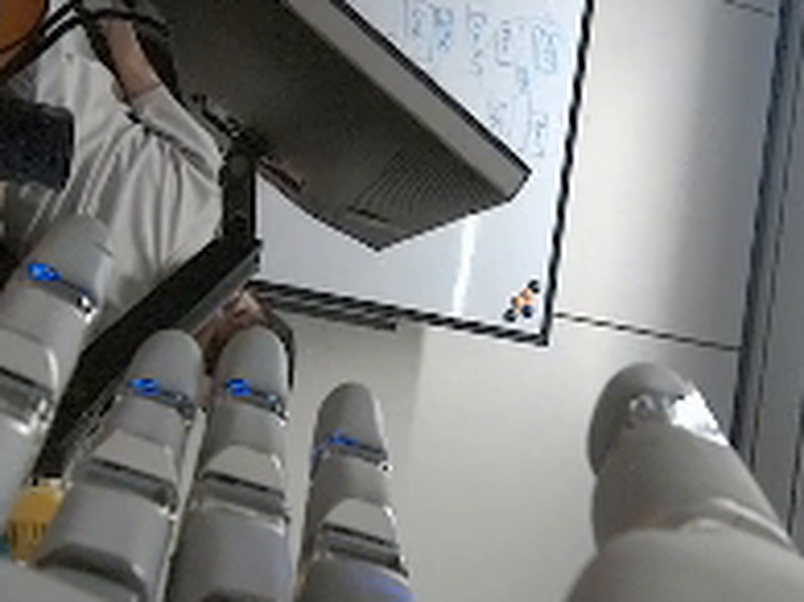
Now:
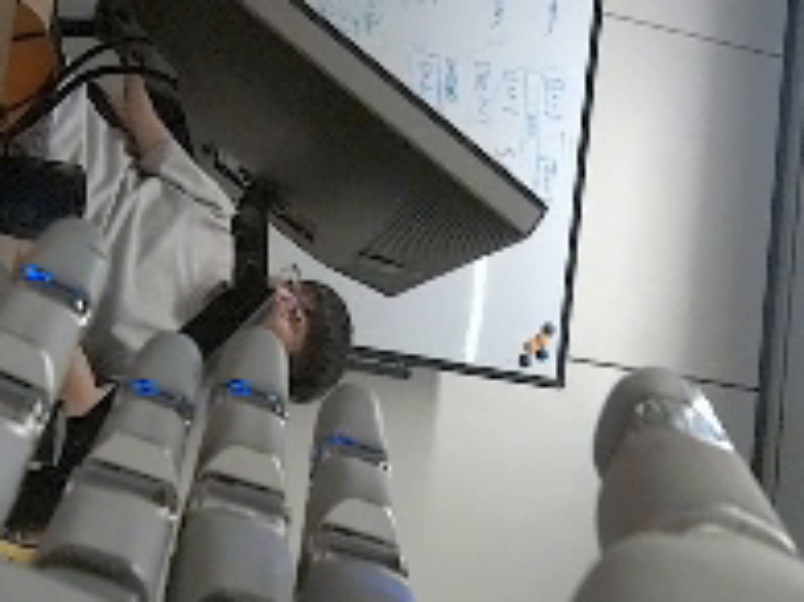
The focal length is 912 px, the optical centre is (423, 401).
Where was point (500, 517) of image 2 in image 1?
[486, 469]
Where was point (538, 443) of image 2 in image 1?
[523, 397]
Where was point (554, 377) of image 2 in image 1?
[538, 332]
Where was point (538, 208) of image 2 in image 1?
[523, 172]
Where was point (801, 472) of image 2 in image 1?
[779, 434]
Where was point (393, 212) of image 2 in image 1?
[380, 169]
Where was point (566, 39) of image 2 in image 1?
out of view
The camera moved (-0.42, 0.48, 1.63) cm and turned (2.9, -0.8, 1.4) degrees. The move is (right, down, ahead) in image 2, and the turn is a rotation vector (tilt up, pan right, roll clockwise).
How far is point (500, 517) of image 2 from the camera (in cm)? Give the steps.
Match in image 1: (486, 469)
Lens distortion: small, but non-square pixels can throw off triangulation
Depth by eye ≈ 226.2 cm
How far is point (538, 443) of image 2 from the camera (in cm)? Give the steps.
Match in image 1: (523, 397)
Lens distortion: small
With the camera's turn undone = (523, 397) rotated by (-2.9, 0.8, -1.4) degrees = (536, 441)
Shift in x = 536 - 538 = -2 px, too small to triangulate
Depth by eye ≈ 229.0 cm
